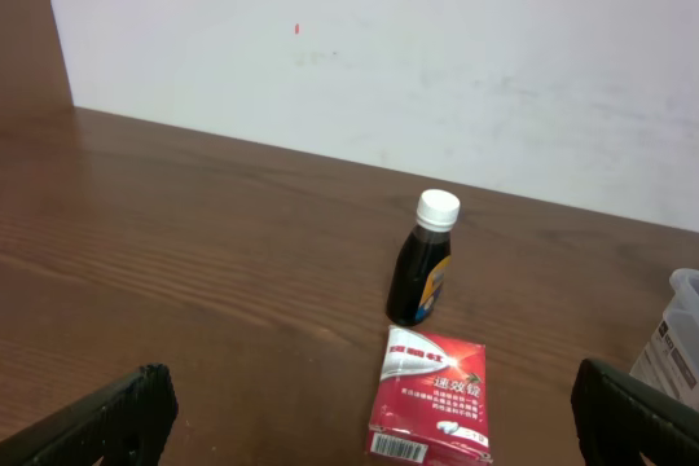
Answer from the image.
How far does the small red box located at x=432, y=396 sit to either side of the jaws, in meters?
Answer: 0.041m right
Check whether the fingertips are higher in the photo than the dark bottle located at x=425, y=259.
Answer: no
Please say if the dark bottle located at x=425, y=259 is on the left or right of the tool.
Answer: right
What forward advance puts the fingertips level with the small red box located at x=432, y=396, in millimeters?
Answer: 113mm
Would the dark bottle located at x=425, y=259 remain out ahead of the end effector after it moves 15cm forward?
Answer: yes
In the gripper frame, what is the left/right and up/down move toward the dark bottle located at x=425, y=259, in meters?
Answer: 0.046m right, 0.086m down
